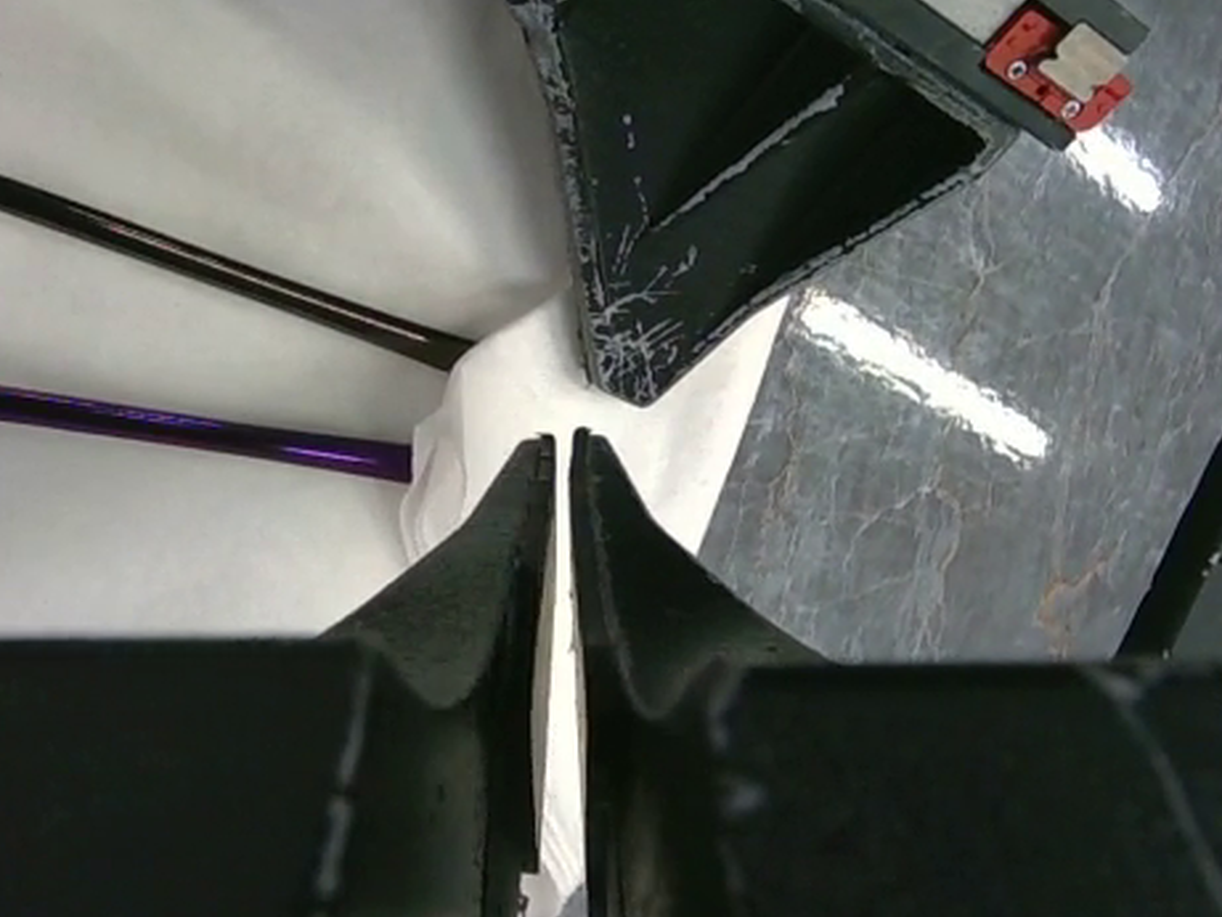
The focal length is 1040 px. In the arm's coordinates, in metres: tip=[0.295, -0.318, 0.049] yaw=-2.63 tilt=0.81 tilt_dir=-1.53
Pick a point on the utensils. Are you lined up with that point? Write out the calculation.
Utensils: pixel (54, 414)
Going straight down, the gripper lands at: (475, 407)
Error right in the picture ≈ -0.066 m
Error up in the picture ≈ 0.007 m
Picture right, in the arm's axes = (cos(yaw), sin(yaw)) = (cos(-2.63), sin(-2.63)) = (-0.872, -0.490)
Picture up, in the arm's axes = (-sin(yaw), cos(yaw)) = (0.490, -0.872)
Move = error right × picture right + error up × picture up = -0.066 × (-0.872, -0.490) + 0.007 × (0.490, -0.872) = (0.061, 0.026) m
New position = tip + move = (0.295, -0.318) + (0.061, 0.026) = (0.356, -0.292) m
Length of the move = √(0.061² + 0.026²) = 0.066 m
Lined up (within 0.02 m)? 0.066 ≥ 0.02, so no
